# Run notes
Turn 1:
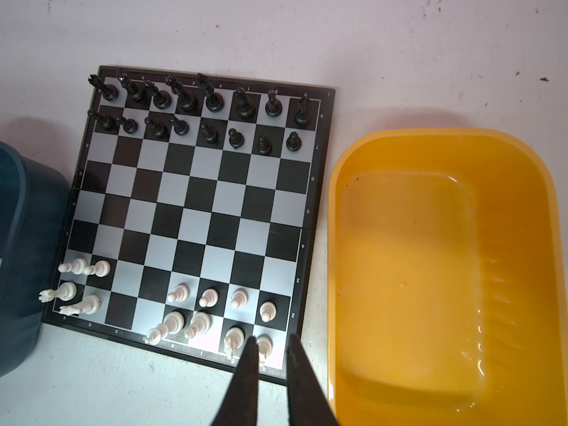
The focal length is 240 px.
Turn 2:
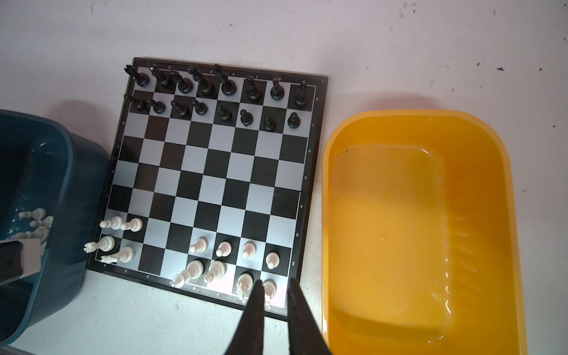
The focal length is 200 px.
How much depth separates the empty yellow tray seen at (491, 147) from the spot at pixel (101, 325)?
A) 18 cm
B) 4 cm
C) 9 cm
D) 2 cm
C
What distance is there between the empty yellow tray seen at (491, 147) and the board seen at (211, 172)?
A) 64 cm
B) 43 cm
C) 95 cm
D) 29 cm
D
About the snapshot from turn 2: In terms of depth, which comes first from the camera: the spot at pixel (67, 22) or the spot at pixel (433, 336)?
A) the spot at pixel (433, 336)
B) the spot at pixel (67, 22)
A
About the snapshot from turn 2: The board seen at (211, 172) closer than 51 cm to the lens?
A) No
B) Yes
B
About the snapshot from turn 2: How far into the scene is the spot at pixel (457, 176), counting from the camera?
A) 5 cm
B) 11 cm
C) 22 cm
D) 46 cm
C
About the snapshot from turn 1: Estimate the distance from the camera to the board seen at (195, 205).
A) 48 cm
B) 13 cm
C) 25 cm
C
